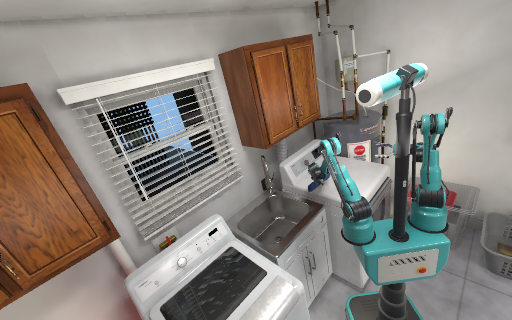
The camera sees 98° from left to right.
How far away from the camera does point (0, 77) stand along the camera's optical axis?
0.970 meters

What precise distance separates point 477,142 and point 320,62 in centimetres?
171.2

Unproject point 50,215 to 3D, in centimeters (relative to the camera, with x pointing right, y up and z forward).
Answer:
(-84.5, -22.8, 91.1)

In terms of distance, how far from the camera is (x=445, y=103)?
6.729 ft

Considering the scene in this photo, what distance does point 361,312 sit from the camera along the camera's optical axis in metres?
1.626

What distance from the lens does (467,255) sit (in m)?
2.073

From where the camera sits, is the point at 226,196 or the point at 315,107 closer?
the point at 226,196

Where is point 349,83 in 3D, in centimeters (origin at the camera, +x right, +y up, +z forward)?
(108.5, 88.8, 257.4)

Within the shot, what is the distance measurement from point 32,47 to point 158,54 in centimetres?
57.8

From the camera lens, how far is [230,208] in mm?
1998

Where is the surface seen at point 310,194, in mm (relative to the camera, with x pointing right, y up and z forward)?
(472, -299, 1920)

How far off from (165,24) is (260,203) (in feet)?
4.977

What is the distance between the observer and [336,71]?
7.905 feet

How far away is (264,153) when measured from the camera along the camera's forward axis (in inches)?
86.57

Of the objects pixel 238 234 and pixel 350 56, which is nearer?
pixel 238 234

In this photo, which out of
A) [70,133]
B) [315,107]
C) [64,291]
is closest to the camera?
[70,133]

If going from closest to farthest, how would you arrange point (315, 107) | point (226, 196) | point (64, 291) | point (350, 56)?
point (64, 291) < point (226, 196) < point (315, 107) < point (350, 56)

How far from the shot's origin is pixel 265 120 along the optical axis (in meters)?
1.687

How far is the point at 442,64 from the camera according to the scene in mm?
1951

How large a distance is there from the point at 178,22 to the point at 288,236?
5.321ft

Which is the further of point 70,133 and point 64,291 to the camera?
point 64,291

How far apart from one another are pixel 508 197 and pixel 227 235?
8.400 ft

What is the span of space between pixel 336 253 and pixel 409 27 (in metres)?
2.144
